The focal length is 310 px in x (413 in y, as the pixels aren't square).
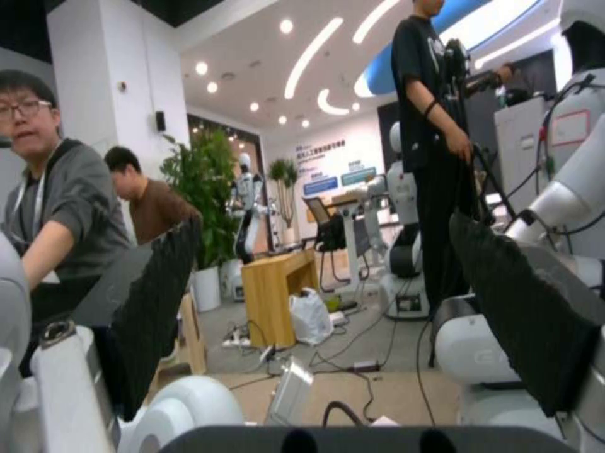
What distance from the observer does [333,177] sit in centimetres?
601.2

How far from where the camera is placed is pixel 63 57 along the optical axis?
3340 mm

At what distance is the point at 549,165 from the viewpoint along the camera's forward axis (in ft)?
2.73

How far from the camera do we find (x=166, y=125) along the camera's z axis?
12.294 ft

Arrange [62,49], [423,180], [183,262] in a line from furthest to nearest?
[62,49]
[423,180]
[183,262]

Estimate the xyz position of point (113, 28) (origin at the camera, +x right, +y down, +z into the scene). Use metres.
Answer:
(-2.064, -1.615, 3.277)

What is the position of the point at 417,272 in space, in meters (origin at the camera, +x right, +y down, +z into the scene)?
(0.829, 0.249, 2.231)

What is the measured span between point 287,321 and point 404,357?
868 mm

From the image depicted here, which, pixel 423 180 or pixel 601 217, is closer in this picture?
pixel 601 217

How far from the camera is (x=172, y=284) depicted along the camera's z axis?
3.97 inches

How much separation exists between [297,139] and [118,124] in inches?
132.76

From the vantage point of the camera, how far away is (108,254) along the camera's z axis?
1183 millimetres

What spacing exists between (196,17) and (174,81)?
721 millimetres

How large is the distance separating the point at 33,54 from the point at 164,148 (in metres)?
1.59

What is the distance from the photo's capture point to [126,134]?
10.608 feet

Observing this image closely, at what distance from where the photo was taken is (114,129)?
314.3cm

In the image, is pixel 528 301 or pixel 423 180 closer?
pixel 528 301

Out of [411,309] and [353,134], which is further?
[353,134]

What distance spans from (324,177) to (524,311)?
6.03 metres

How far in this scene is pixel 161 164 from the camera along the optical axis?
11.171 ft

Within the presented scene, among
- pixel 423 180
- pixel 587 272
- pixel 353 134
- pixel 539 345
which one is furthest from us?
pixel 353 134

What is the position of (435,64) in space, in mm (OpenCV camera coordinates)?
(648, -601, 1497)

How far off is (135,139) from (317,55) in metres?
2.86
